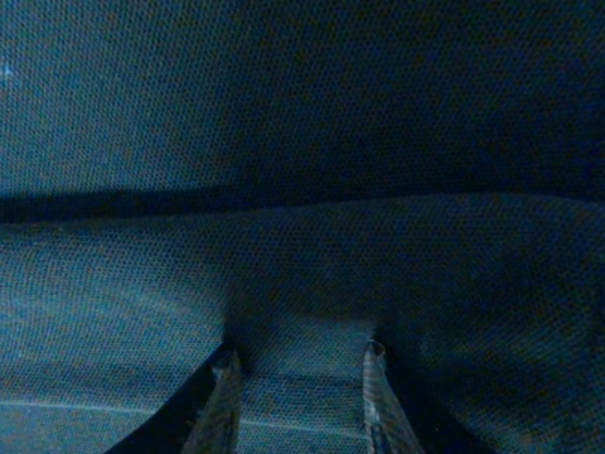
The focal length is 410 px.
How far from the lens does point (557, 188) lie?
0.268 feet

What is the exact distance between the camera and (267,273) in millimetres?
86

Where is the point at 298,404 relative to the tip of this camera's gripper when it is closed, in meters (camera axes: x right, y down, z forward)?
(-0.001, 0.007, 0.001)

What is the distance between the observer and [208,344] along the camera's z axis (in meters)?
0.095

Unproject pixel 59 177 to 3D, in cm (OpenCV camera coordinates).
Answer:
(-5.6, -1.1, 9.3)

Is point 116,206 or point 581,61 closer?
point 581,61

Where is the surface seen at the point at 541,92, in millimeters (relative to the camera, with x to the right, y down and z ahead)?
(45, -25, 76)

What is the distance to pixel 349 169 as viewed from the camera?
85mm

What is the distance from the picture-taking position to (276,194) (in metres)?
0.088

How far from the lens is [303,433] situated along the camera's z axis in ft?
0.335

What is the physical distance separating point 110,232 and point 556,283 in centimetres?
9.1

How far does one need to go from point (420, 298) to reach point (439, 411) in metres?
0.026

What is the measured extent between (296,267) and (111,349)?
0.052 meters

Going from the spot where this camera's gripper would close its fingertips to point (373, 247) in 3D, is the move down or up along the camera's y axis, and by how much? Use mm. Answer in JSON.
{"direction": "up", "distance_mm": 30}

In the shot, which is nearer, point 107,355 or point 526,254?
point 526,254

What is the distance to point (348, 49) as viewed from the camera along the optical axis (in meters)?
0.076

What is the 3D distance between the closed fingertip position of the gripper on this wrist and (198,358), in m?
0.025

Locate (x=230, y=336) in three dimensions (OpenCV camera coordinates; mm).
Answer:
(-17, 25, 93)

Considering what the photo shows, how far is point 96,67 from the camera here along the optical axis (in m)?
0.081

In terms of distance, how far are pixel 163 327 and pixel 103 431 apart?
0.159 feet

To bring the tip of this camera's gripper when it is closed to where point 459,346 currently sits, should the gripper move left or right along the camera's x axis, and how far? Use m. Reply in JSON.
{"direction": "right", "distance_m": 0.034}

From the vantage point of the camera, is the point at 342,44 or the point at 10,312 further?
the point at 10,312

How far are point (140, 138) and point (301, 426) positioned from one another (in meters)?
0.076

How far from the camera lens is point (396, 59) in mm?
77

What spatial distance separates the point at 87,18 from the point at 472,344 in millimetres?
101
